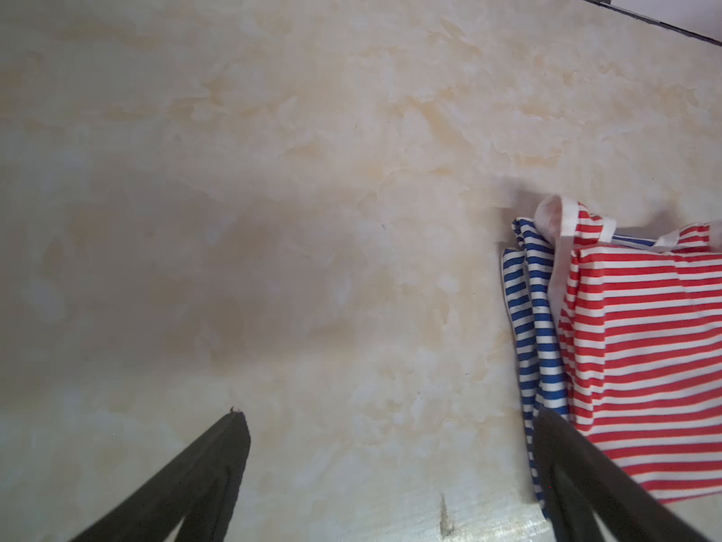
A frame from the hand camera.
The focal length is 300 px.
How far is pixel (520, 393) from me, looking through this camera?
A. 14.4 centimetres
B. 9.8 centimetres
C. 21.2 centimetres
C
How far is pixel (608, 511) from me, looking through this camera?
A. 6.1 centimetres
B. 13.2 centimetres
A
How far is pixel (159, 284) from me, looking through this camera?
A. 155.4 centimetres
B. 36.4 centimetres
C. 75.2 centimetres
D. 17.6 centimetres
D
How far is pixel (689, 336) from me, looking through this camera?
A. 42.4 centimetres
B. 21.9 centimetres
B
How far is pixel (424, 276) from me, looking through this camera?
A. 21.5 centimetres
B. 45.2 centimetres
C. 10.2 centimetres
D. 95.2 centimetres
A
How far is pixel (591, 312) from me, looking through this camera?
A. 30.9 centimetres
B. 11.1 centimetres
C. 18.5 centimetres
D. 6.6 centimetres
C
